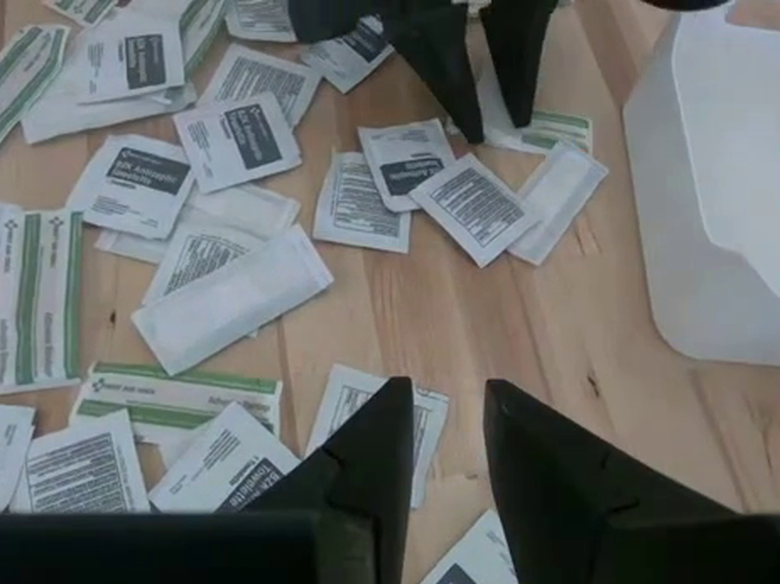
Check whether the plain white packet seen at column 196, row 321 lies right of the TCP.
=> no
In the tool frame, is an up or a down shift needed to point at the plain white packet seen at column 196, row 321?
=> down
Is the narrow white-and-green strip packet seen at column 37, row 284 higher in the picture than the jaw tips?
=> yes
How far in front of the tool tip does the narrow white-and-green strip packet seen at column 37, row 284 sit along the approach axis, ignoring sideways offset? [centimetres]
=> 13.8 centimetres
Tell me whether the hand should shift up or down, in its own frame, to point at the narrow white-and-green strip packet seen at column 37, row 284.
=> down
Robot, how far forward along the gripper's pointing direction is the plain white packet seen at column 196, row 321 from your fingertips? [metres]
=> 0.135 metres
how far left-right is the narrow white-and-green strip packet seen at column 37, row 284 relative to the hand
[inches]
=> 7.0 inches to the left
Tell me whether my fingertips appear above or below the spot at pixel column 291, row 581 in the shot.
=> above
